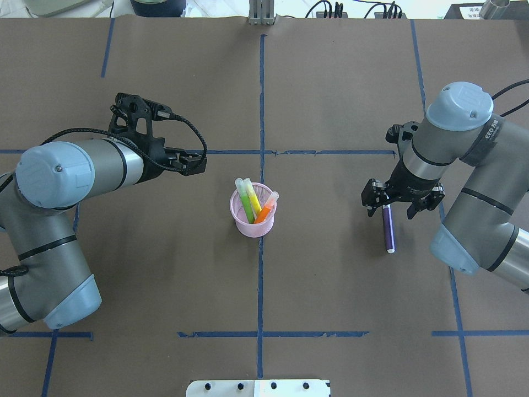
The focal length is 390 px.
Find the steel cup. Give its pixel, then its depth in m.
(491, 9), 1.074 m
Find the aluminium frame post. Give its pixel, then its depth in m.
(261, 12), 0.994 m
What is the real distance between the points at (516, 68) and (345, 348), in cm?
82.2
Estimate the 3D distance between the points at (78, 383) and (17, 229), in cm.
37.9
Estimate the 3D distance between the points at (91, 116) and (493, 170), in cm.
85.3
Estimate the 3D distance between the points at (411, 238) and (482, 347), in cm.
24.4
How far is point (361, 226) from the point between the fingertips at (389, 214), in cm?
6.5
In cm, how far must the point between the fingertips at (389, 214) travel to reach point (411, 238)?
7.6
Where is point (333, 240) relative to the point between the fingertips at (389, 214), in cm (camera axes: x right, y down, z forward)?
-11.7, 5.6, 1.2
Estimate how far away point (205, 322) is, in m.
0.763
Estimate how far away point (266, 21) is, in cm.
101.8
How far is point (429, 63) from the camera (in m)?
0.986
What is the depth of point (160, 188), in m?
0.862
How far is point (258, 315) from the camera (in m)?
0.769
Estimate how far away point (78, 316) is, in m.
0.517
